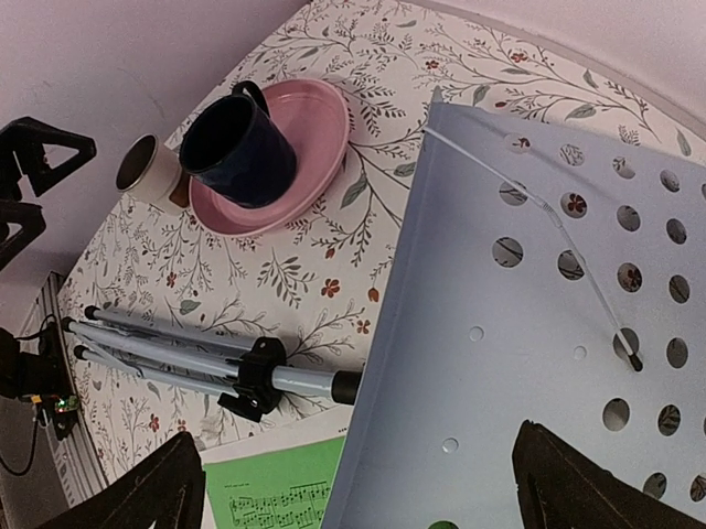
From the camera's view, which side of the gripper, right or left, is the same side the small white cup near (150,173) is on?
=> left
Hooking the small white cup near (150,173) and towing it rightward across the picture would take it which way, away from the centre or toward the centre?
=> toward the centre
